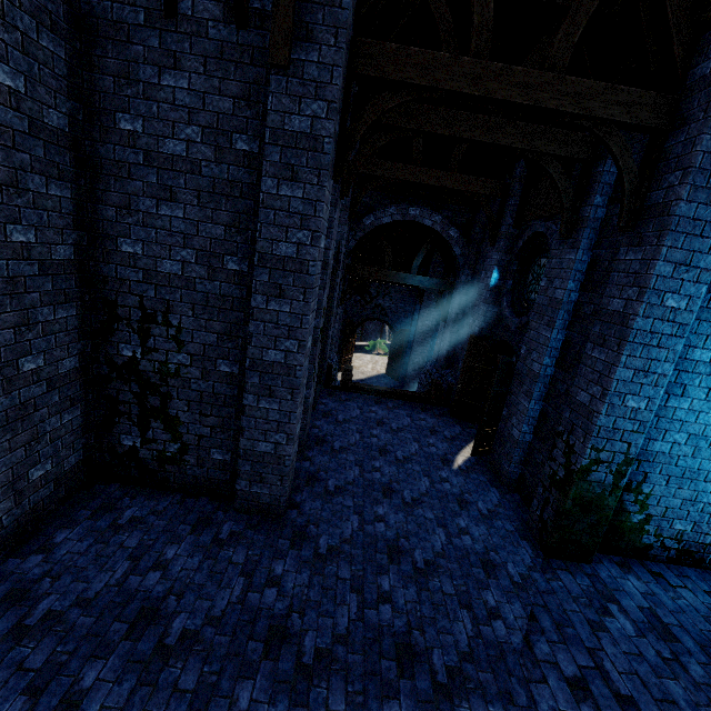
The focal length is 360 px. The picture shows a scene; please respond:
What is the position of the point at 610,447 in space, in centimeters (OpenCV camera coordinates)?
(387, 139, 540)

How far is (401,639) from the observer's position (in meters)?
4.28

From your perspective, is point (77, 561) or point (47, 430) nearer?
point (77, 561)

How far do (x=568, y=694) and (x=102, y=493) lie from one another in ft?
22.6

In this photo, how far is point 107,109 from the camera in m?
4.59

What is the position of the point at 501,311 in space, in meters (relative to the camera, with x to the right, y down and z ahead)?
(4.22, -1.27, 10.26)

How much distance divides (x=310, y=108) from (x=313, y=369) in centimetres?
438

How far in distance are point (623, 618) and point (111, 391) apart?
8356 millimetres

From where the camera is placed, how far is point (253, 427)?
5.42 m

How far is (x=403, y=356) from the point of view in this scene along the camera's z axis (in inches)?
944

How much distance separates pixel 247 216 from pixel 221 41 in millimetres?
2014

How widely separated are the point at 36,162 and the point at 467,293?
12157mm

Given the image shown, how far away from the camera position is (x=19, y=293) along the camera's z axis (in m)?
4.16

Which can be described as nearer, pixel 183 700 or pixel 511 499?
pixel 183 700

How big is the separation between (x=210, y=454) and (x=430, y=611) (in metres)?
3.99

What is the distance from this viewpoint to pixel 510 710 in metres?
3.75

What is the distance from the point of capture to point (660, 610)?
533cm

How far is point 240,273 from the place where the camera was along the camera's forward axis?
511 cm

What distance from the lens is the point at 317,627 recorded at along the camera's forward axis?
4254 millimetres

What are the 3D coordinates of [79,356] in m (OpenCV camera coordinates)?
(-4.08, 0.01, 5.25)

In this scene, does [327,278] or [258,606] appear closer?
[258,606]

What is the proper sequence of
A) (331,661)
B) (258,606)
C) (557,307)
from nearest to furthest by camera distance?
(331,661) → (258,606) → (557,307)

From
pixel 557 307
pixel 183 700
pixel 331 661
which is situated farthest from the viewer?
pixel 557 307
